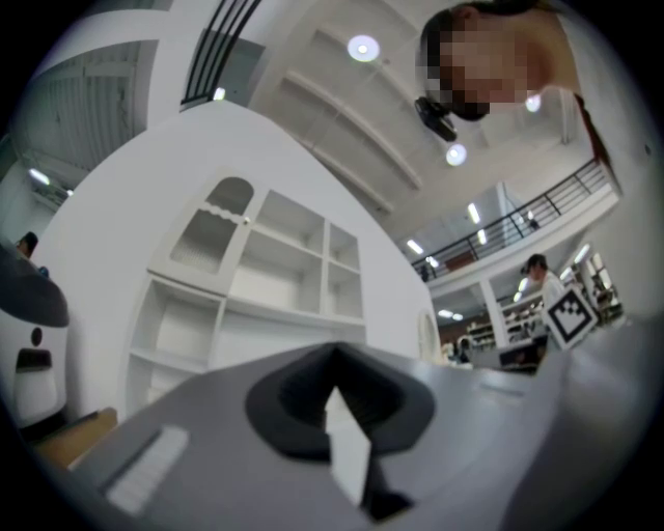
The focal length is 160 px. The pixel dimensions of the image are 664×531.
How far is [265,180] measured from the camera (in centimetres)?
107.1

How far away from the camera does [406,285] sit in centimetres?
187.3

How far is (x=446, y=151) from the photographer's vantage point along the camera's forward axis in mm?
3837

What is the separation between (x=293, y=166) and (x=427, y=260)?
18.111 ft

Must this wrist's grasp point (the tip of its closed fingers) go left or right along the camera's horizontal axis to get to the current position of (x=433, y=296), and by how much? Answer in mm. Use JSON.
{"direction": "right", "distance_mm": 3012}

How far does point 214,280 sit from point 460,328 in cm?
867.4

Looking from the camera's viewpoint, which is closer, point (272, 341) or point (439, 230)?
point (272, 341)

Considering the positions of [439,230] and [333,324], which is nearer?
[333,324]

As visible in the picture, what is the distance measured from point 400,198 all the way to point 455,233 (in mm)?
3004

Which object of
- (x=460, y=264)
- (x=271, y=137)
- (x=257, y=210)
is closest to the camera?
(x=257, y=210)

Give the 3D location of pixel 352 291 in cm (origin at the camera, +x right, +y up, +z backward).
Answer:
(12.0, -16.7, -96.8)

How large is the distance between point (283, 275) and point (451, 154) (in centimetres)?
479.6

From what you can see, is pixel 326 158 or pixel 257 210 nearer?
pixel 257 210

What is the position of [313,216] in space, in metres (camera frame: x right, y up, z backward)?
(-0.123, 0.314, -0.963)

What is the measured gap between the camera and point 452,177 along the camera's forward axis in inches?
173.81

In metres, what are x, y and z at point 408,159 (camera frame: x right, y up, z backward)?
(2.557, 3.629, -4.421)

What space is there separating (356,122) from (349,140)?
582mm

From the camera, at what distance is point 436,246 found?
649.9cm

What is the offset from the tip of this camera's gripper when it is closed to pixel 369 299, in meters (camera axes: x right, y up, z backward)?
(0.299, -0.230, -1.162)

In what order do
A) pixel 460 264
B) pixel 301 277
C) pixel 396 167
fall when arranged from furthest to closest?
pixel 396 167
pixel 460 264
pixel 301 277

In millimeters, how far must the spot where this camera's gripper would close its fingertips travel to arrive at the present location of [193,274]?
548

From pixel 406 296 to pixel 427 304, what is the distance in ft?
2.522

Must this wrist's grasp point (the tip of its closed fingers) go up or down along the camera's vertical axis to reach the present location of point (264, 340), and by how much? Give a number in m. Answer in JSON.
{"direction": "down", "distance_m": 0.318}

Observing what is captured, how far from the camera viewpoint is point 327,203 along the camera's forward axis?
1475mm

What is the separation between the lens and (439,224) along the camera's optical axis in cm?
557.0

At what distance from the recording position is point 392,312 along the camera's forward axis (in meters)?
1.426

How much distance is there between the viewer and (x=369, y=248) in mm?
1649
